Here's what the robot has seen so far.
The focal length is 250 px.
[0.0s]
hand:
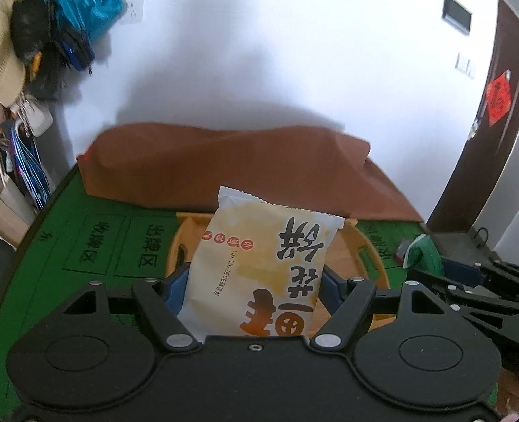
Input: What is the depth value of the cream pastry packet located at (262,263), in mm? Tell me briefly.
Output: 138 millimetres or so.
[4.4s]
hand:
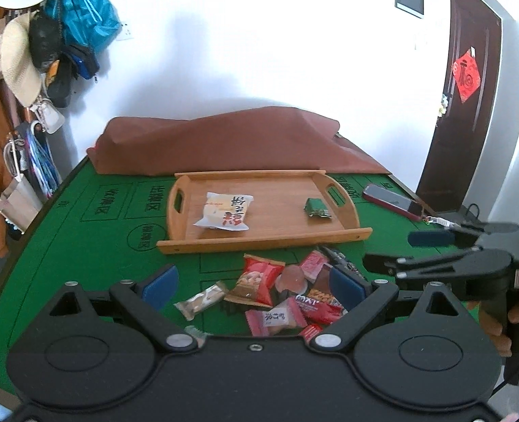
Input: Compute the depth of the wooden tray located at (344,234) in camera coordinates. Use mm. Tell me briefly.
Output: About 437 millimetres from the camera.
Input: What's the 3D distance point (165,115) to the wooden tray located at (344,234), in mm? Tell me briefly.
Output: Best guess: 931 millimetres.
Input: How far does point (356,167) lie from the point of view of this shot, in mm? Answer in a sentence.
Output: It's roughly 701 millimetres from the lens.
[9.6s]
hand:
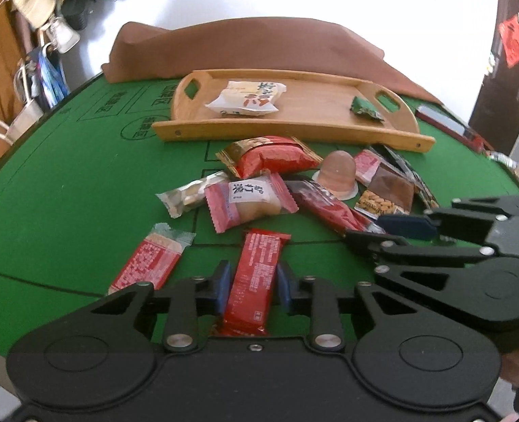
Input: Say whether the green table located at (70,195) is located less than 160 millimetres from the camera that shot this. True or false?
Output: False
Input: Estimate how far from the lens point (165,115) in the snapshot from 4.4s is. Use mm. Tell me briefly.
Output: Depth: 1007 millimetres.
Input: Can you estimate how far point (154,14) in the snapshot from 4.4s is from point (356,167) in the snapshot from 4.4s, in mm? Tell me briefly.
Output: approx 994 millimetres
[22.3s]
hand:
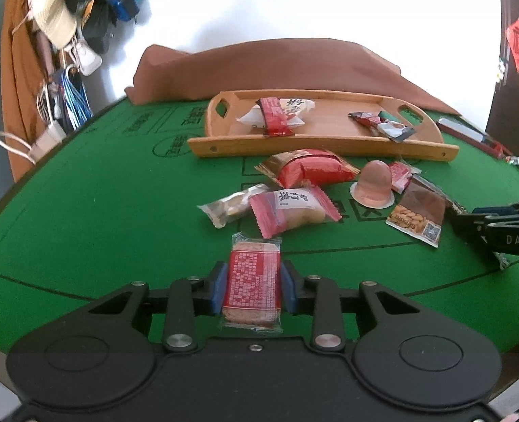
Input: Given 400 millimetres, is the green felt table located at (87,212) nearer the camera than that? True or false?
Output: True
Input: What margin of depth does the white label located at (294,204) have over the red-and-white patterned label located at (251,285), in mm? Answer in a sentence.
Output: The white label located at (294,204) is farther by 72 millimetres.
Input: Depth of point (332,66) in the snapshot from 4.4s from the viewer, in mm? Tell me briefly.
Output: About 999 millimetres.
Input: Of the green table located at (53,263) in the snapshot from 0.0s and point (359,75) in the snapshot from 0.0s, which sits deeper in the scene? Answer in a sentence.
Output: It's point (359,75) in the snapshot from 0.0s.
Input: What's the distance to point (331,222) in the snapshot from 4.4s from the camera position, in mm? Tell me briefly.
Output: Estimated at 493 millimetres.
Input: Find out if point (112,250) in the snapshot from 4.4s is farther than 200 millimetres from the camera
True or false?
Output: True
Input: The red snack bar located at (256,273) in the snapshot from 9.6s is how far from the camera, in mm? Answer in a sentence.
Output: It's about 151 millimetres away.
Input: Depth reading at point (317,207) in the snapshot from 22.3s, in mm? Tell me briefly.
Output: Maybe 204 millimetres.
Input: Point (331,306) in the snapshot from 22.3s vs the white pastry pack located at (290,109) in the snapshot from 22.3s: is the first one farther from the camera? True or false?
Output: False
